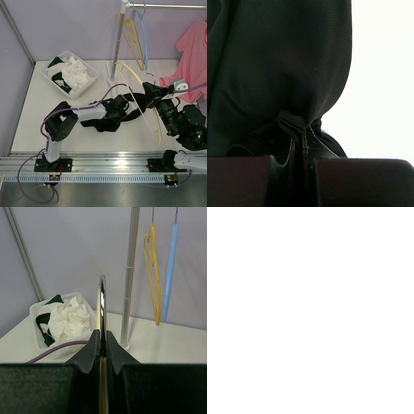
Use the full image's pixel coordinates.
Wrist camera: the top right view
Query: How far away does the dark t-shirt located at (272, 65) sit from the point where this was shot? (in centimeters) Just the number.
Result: 11.8
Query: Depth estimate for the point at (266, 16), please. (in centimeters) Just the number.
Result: 10.8
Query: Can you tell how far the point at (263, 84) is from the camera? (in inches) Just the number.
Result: 4.8
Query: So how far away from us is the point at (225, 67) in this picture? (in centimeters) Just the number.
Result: 12.2
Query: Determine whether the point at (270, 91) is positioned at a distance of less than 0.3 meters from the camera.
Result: yes
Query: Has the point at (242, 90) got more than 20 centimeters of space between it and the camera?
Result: no
